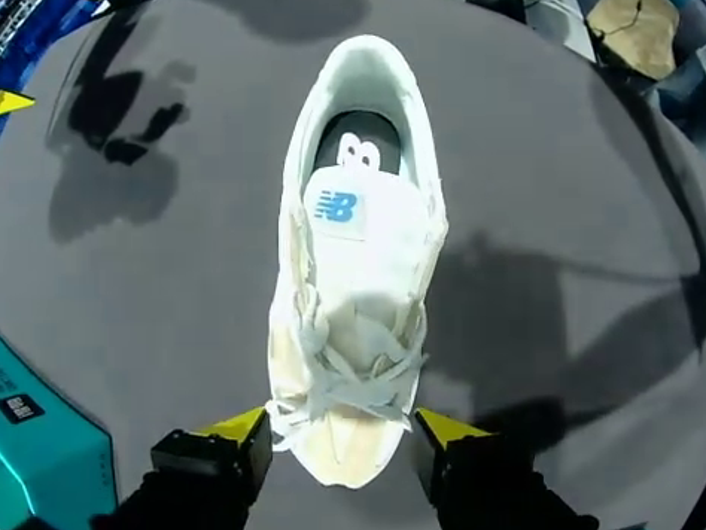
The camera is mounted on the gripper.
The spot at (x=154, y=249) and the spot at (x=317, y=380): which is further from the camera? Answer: spot at (x=154, y=249)
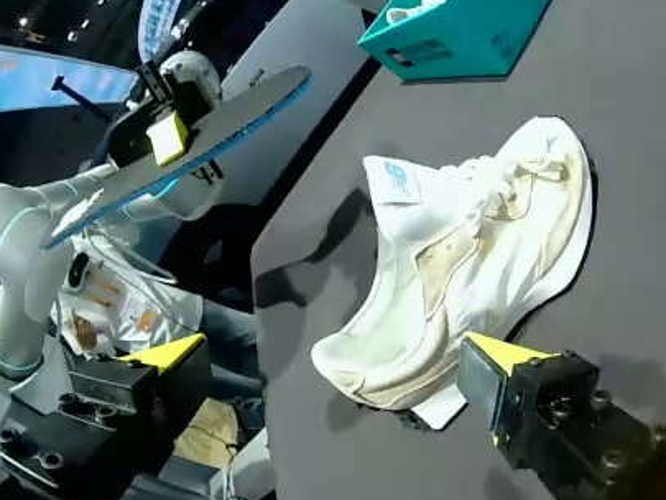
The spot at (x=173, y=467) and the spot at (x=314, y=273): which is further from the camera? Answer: spot at (x=173, y=467)
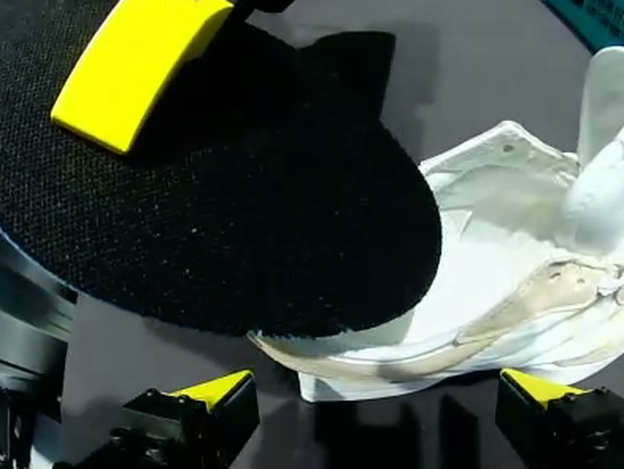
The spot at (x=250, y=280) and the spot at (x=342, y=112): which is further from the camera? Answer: spot at (x=342, y=112)
